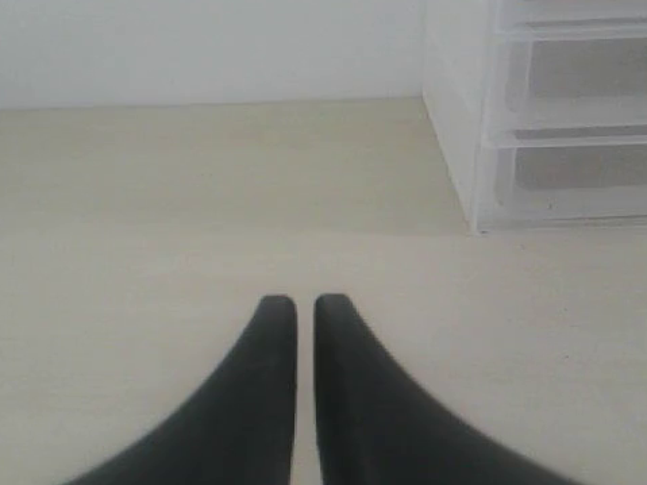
ok so the point at (x=318, y=41) and the point at (x=34, y=278), which one is further away from the camera in this shot Answer: The point at (x=318, y=41).
Tell me which of the point at (x=18, y=185) and the point at (x=100, y=376) is more distant from the lens. Answer: The point at (x=18, y=185).
I need to know: is the point at (x=49, y=226) nearer the camera than the point at (x=612, y=462) is? Answer: No.
